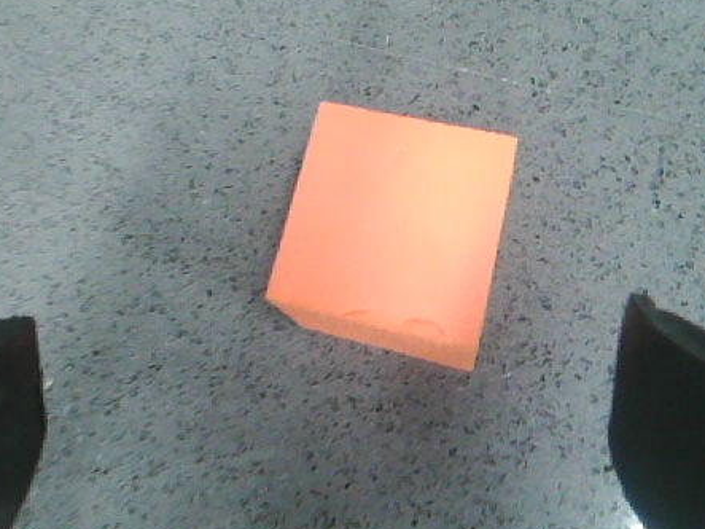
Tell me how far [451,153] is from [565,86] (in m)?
0.09

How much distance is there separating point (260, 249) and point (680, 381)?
0.21 metres

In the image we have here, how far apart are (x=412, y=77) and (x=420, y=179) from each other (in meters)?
0.08

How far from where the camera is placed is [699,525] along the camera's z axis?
8.6 centimetres

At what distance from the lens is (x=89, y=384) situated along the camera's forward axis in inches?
11.17

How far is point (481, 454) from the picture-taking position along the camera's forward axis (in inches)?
10.30

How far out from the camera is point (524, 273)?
10.70 inches

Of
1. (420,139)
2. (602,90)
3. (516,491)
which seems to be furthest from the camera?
(602,90)

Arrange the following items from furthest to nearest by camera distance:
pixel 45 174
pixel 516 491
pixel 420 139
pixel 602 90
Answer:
pixel 45 174 > pixel 602 90 > pixel 516 491 > pixel 420 139

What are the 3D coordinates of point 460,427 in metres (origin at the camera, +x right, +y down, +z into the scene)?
(0.035, 0.053, 0.264)

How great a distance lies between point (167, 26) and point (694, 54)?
20.2cm

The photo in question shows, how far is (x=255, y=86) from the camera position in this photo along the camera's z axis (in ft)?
0.99

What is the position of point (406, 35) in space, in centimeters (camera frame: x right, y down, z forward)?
(2.1, -8.8, 29.6)

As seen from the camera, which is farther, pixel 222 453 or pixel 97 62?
pixel 97 62

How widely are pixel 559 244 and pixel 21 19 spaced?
0.24 m

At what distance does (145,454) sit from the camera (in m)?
0.28

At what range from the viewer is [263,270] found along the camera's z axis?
0.28m

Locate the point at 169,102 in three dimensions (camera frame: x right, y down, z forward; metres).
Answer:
(-0.073, -0.064, 0.304)

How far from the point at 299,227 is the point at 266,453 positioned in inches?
3.48

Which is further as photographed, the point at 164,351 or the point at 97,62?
the point at 97,62

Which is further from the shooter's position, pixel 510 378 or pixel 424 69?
pixel 424 69

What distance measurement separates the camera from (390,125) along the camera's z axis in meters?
0.23

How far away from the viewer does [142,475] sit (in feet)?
0.90
